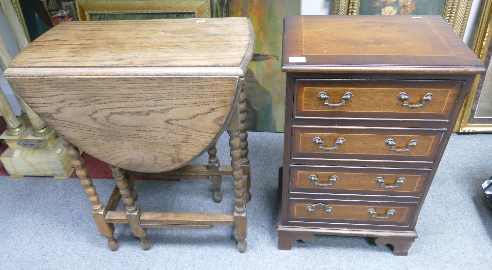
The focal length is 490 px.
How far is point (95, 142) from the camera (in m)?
1.336
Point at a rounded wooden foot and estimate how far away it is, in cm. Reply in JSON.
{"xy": [396, 244], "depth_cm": 155.0}
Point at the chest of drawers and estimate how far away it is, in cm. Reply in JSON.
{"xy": [366, 122], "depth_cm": 128.7}
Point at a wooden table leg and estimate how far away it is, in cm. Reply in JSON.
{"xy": [244, 140], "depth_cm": 161.9}
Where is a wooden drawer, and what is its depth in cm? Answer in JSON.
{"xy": [374, 99], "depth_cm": 124.2}
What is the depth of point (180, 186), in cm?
188.2
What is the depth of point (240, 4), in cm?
180.6
